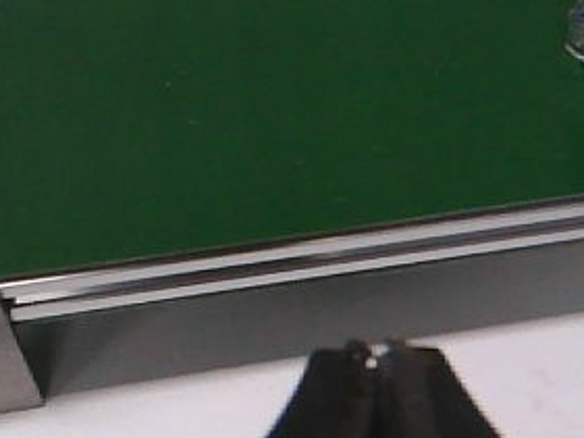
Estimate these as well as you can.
- pixel (148, 337) depth (mm): 359
- pixel (127, 25) depth (mm): 351
- pixel (364, 310) depth (mm): 364
- pixel (59, 364) depth (mm): 354
